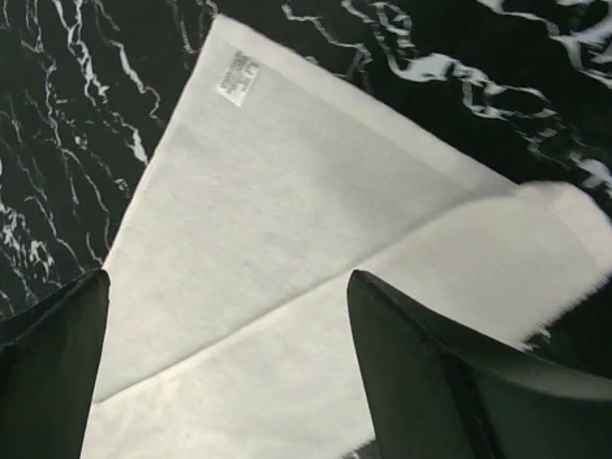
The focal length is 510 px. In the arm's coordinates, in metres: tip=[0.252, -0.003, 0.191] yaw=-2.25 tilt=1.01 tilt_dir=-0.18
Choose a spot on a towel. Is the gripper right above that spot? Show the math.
Towel: pixel (284, 183)
Spot straight below the gripper: (425, 239)
Offset right in the image: about -0.092 m
Offset up in the image: about 0.035 m
Image right, in the arm's axes = (cos(yaw), sin(yaw)) = (cos(-2.25), sin(-2.25)) = (-0.628, -0.778)
Image up, in the arm's axes = (-sin(yaw), cos(yaw)) = (0.778, -0.628)
Move = offset right * image right + offset up * image up = -0.092 * (-0.628, -0.778) + 0.035 * (0.778, -0.628) = (0.085, 0.050) m
Goal = tip + move = (0.252, -0.003) + (0.085, 0.050) = (0.337, 0.047) m
Length of the move = sqrt(0.085^2 + 0.050^2) = 0.099 m
Lined up (within 0.02 m)? 0.099 >= 0.02, so no
